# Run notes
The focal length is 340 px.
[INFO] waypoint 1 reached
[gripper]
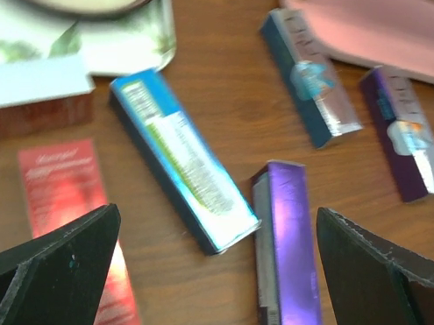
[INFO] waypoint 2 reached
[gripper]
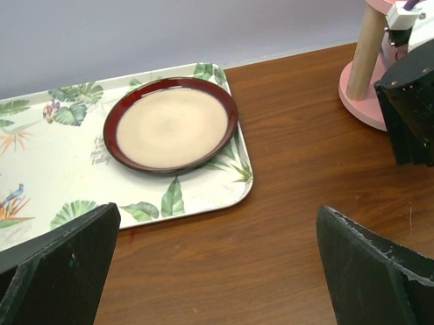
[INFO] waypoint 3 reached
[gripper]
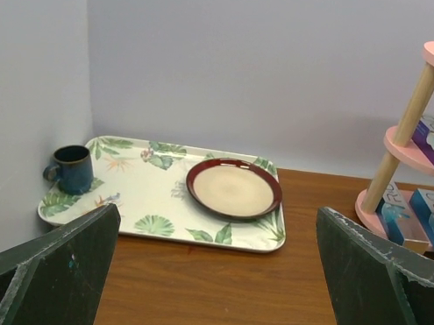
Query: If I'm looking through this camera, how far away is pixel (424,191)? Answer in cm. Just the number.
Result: 71.6
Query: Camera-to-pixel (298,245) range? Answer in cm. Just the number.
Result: 63.3
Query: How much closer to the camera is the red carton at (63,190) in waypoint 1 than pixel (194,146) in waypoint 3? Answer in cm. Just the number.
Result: 59.5
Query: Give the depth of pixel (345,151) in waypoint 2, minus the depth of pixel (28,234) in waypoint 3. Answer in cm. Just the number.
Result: -11.6
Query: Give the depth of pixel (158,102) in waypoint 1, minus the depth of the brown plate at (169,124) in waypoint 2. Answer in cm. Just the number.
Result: -20.1
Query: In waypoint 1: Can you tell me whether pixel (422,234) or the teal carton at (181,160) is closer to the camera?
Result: teal carton at (181,160)
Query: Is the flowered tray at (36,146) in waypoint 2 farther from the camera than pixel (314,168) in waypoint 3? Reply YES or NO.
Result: NO
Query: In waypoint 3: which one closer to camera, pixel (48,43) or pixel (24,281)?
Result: pixel (24,281)
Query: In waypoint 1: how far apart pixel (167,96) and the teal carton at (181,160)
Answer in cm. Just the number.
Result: 6.8
